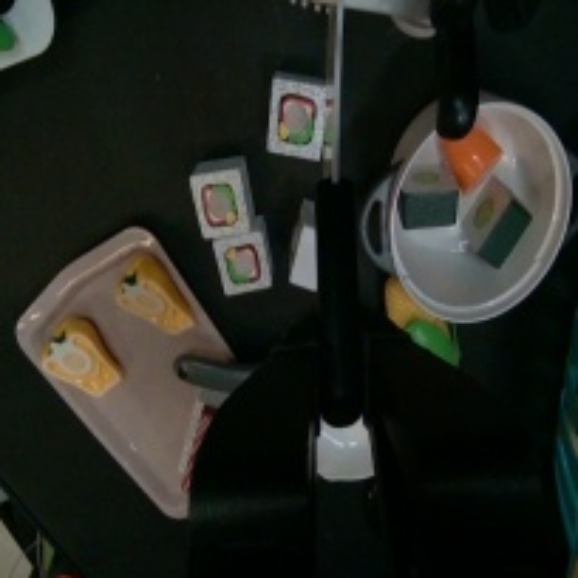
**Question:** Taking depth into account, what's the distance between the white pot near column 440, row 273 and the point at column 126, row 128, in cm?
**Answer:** 23.9 cm

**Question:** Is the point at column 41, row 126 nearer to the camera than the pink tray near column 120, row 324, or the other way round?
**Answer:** the point at column 41, row 126

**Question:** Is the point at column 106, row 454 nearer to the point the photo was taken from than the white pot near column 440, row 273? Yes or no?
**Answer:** no

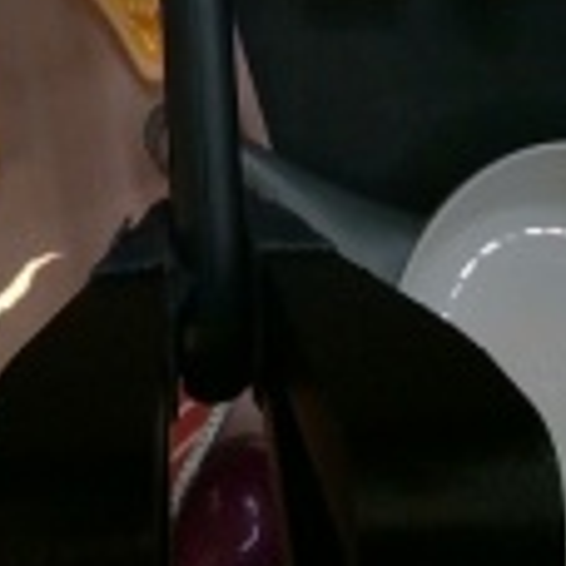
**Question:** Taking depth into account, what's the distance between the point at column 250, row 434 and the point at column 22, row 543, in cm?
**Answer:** 20.2 cm

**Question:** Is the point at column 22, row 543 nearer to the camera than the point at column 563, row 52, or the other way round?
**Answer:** the point at column 22, row 543

